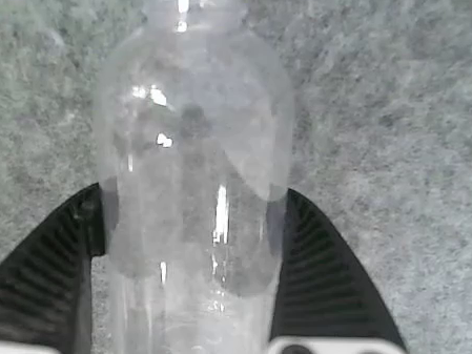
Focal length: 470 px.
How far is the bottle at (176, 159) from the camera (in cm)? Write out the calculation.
Physical size ≈ 5.4 cm
Edges: (98, 159), (289, 159)
Size in pixels = 289 − 98 = 191 px
Depth = focal length × physical size / size in pixels = 470 × 5.4 / 191 = 13.3 cm
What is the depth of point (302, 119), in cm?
13.5
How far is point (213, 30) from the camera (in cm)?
11.6
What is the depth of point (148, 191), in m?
0.131
